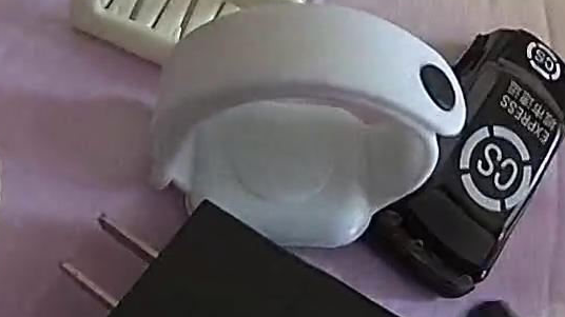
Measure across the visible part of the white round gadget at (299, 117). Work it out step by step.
Physical size ≈ 5.6 cm
Opposite edges: (167, 59), (430, 175)
Size in pixels = √((430 - 167)² + (175 - 59)²) = 287 px
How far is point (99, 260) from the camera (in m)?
0.133
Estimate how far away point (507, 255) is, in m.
0.141
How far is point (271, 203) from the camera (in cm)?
13.2
